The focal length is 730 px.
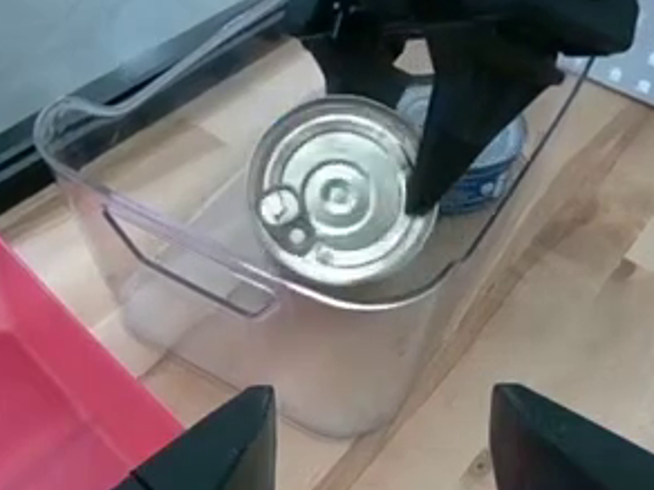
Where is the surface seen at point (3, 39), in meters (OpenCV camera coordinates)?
(-0.926, -0.587, 2.089)

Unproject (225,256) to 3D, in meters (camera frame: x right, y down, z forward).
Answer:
(-0.035, 0.004, 0.246)

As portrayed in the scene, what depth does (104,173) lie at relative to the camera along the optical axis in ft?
1.36

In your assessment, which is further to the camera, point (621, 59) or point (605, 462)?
point (621, 59)

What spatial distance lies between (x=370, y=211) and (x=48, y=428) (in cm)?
16.8

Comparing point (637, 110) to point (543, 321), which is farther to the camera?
point (637, 110)

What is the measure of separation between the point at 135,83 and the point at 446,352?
0.829 ft

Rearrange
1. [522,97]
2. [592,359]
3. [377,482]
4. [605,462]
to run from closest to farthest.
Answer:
[605,462], [377,482], [522,97], [592,359]

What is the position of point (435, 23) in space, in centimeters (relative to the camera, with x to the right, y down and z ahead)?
(4.3, -8.8, 29.5)

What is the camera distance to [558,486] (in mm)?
81

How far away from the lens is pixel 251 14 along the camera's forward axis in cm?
51.0

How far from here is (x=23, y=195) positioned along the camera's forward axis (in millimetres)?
396

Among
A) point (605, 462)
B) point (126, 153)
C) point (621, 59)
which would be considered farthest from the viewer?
point (621, 59)

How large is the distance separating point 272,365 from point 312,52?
0.554ft

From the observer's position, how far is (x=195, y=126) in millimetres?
448

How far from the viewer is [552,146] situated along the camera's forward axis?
45.0 centimetres

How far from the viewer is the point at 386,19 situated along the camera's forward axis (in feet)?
1.16

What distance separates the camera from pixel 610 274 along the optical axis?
37.8cm

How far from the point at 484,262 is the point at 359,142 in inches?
4.12

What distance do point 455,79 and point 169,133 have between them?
20.5cm

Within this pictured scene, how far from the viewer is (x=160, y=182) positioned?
0.41 meters

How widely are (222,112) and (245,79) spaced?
0.127ft

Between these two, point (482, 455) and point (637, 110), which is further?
point (637, 110)
